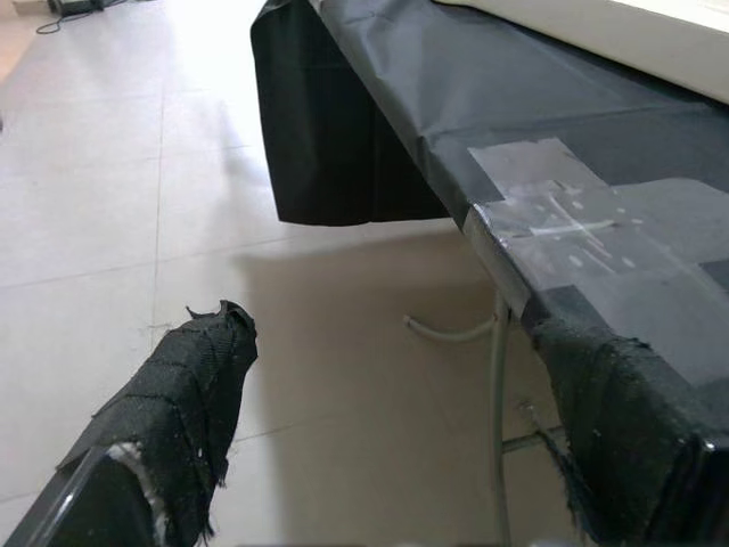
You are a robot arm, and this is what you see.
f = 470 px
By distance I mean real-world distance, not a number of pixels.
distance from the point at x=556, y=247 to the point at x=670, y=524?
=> It comes to 5.1 in.
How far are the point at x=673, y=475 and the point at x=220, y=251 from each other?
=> My estimate is 44.9 in.
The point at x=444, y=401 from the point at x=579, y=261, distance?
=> About 28.3 in, straight-line.
